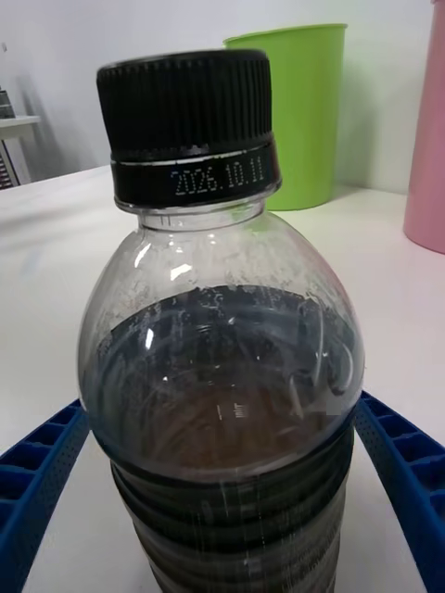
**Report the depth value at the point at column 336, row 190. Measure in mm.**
610 mm.

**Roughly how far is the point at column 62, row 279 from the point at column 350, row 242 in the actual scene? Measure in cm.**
33.8 cm.

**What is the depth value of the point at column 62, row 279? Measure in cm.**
42.0 cm.

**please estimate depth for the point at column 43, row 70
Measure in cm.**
145.7 cm.

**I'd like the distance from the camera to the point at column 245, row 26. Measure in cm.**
64.8 cm.

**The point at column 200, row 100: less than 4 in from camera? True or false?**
True.

